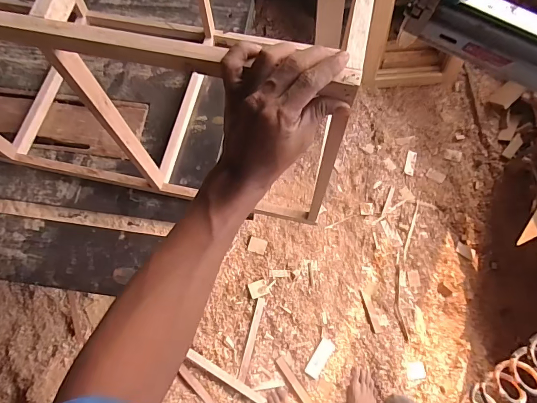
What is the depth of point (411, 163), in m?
1.532
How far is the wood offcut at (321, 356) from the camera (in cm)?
124.6
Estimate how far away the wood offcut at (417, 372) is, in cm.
122.4
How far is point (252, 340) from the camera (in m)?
1.271
